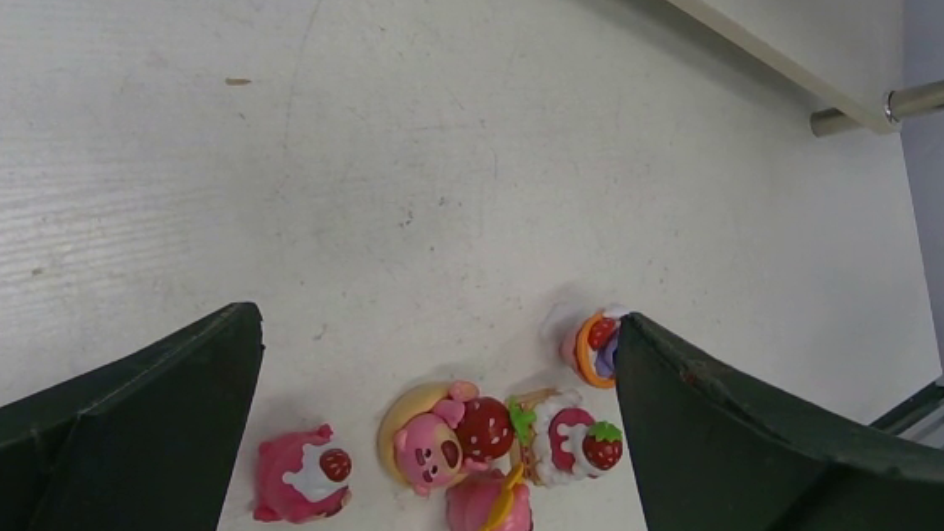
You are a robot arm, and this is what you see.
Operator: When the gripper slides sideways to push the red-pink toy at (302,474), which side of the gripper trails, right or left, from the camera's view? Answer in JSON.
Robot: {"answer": "right"}
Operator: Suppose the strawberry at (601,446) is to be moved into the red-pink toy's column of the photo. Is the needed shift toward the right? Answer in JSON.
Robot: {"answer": "no"}
